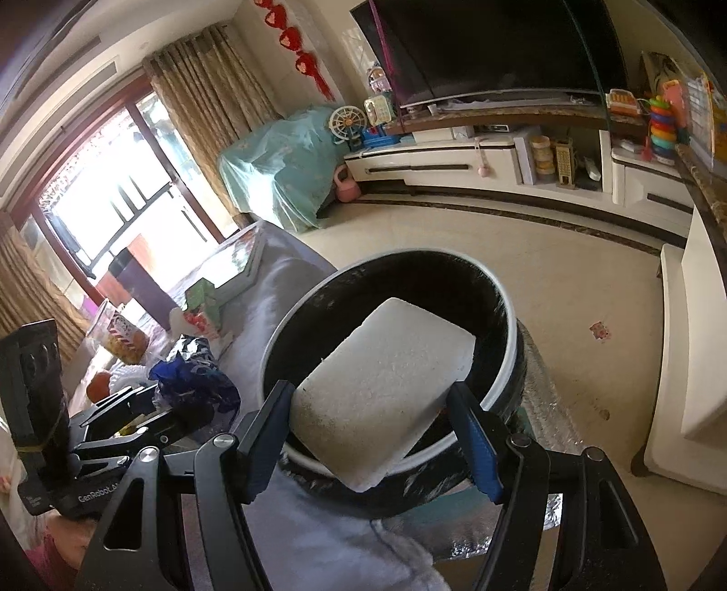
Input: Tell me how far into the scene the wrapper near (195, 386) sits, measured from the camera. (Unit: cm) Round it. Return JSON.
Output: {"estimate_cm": 16}
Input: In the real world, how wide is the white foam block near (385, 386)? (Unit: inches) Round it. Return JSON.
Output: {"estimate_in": 2}
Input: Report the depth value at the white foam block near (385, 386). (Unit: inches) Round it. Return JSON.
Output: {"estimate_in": 4}
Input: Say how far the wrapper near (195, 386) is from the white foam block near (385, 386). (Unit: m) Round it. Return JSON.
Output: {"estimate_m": 0.14}
